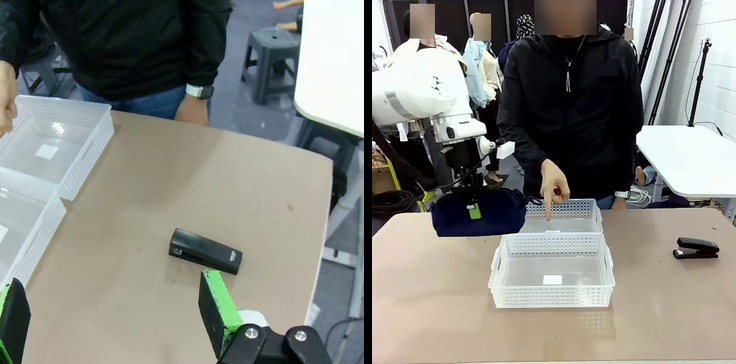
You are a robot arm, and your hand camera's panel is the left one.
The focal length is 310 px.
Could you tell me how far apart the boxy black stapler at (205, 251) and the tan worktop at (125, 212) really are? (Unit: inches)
7.0 in
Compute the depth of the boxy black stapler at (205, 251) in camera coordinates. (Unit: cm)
45.3 cm
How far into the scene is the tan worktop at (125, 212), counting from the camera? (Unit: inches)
22.3 in
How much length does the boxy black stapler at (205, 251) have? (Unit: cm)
11.3 cm
